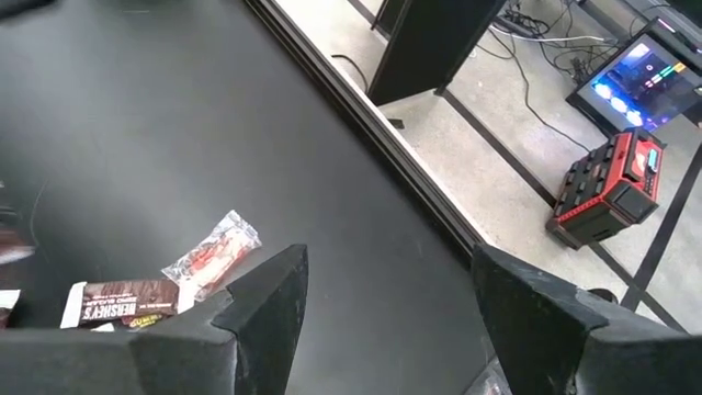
If something struck the red-and-white sweet on its right as seen in the photo, would the red-and-white sweet move toward the edge or the middle of the frame?
=> the edge
Suppose a sheet of paper hides the photo's left half. Would most of the brown bar be hidden?
=> yes
